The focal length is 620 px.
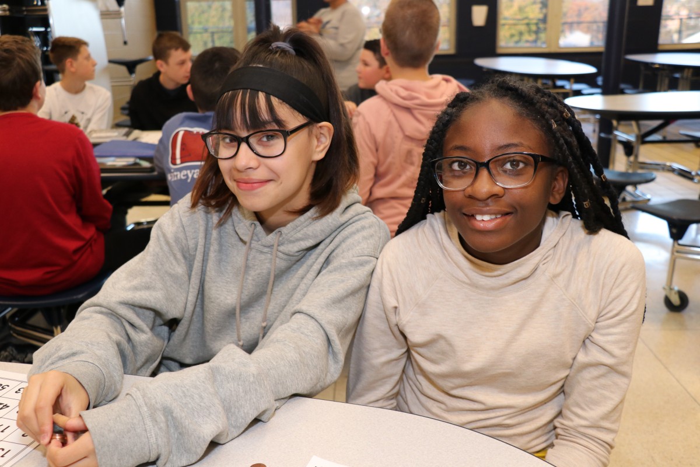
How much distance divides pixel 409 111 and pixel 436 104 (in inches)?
4.0

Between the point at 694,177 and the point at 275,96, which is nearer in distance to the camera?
the point at 275,96

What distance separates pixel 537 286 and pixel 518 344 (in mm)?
107

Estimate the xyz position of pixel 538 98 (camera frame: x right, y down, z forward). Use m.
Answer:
(0.31, -0.22, 1.04)

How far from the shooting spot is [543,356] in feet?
3.57

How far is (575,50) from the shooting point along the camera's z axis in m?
8.42

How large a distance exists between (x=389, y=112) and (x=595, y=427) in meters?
1.50

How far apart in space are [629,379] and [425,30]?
1747mm

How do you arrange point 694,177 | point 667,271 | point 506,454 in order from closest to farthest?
point 506,454 < point 667,271 < point 694,177

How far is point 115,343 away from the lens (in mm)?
1024

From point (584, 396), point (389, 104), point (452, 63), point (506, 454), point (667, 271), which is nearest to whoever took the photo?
point (506, 454)

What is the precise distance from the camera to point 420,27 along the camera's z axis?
2.45 metres

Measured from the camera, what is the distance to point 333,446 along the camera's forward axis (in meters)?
0.82

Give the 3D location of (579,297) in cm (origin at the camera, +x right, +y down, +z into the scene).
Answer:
(40, 11, 107)

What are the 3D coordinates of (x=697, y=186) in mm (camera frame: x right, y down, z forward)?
(2747, -371, 4906)

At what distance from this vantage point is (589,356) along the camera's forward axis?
1070mm

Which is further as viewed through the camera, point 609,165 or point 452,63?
point 452,63

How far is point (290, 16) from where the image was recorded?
24.7ft

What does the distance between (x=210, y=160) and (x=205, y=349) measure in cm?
38

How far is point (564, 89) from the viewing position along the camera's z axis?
6.41m

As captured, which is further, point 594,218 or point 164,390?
point 594,218

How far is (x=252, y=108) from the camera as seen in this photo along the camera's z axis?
1103 mm

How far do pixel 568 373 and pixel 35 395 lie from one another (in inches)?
33.8
